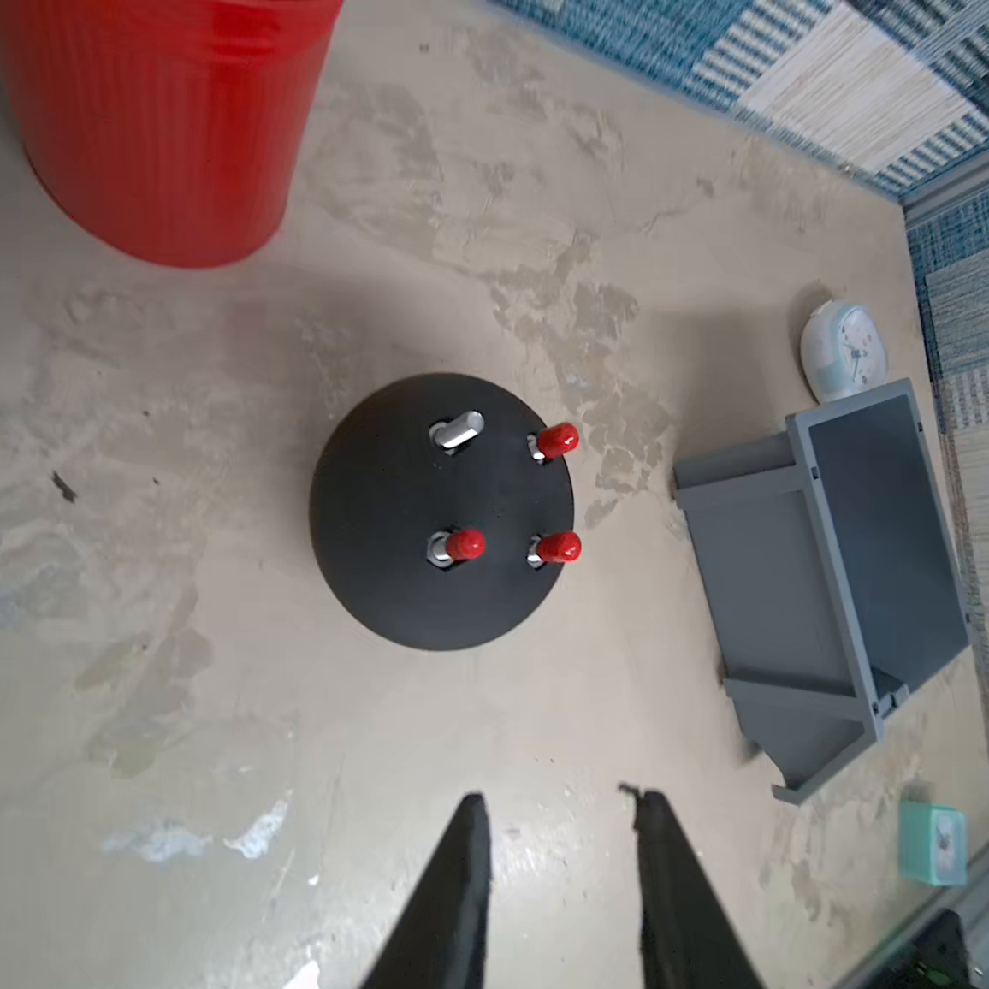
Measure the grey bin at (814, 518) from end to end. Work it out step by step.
Real size ≈ 18.8 cm
Endpoints: (787, 418), (872, 742)
Size in the image = √((872 − 787)² + (742 − 418)²) = 335 px
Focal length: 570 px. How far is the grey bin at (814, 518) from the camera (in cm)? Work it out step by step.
Depth = focal length × real size / size in the image = 570 × 18.8 / 335 = 32.0 cm
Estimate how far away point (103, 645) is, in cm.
24.0
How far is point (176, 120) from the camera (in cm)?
19.2
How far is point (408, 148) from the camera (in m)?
0.351
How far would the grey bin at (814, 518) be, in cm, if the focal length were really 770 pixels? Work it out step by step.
Depth = focal length × real size / size in the image = 770 × 18.8 / 335 = 43.2 cm
